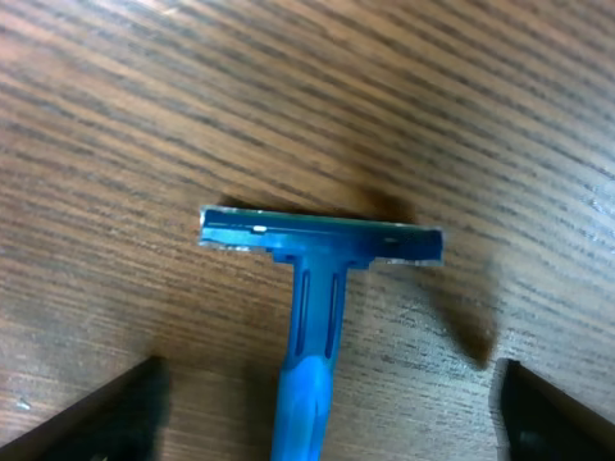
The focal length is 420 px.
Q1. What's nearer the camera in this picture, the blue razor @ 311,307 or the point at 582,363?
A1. That would be the blue razor @ 311,307.

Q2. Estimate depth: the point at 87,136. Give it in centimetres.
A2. It's roughly 7.2cm from the lens.

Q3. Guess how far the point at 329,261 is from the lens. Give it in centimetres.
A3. Roughly 7.2cm.

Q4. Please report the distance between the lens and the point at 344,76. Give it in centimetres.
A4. The depth is 6.7cm.

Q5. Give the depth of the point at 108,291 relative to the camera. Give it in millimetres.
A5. Close to 87mm.

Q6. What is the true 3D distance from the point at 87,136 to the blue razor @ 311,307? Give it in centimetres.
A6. They're about 4.8cm apart.

